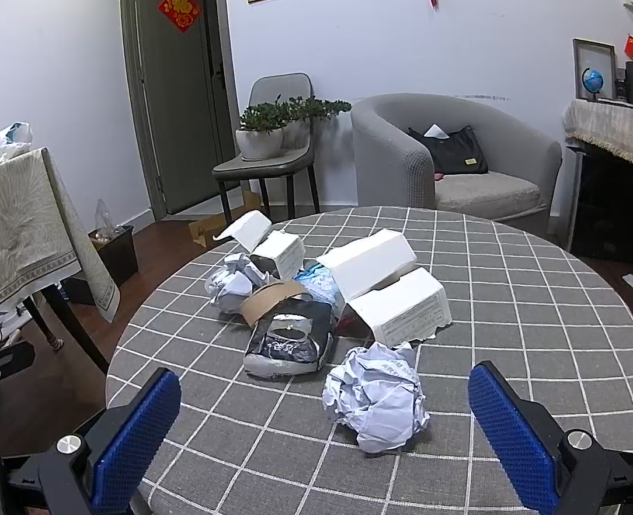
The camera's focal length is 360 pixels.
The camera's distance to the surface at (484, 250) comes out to 0.38m.
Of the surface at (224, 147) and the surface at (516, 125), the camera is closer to the surface at (516, 125).
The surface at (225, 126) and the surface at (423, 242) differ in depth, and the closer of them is the surface at (423, 242).
